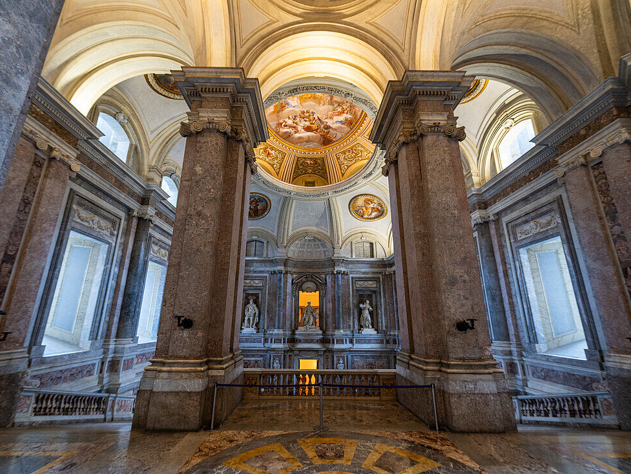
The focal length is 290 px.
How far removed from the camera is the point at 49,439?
11.9 ft

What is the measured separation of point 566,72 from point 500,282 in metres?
6.24

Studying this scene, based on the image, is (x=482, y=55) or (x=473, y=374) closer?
(x=473, y=374)

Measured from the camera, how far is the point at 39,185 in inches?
259

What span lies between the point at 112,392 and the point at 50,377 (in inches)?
83.9

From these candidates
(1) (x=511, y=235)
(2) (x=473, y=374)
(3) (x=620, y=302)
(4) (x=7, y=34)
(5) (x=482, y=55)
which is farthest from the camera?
(1) (x=511, y=235)

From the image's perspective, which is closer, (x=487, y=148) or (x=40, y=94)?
(x=40, y=94)

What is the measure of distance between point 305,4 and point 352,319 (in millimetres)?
15071

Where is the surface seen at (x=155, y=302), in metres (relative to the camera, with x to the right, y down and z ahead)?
(-7.15, 2.91, 12.94)

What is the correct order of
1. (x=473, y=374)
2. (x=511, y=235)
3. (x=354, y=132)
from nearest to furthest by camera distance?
(x=473, y=374) < (x=511, y=235) < (x=354, y=132)

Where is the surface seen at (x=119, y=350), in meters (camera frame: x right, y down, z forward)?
(-6.45, 3.73, 9.48)

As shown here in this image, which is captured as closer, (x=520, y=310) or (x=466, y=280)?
(x=466, y=280)

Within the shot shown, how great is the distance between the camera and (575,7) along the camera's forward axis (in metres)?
6.79

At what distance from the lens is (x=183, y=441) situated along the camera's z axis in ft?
11.9

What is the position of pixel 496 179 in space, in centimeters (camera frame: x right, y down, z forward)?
(623, -199, 1012)

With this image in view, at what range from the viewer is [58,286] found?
9239 mm

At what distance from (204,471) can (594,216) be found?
848 cm

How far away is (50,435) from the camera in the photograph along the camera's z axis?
3831 millimetres

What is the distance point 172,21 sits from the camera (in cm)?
694

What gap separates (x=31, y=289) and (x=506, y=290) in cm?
1305

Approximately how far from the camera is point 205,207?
15.8 ft

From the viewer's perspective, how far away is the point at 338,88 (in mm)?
10877

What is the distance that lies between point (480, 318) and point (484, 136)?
906 centimetres
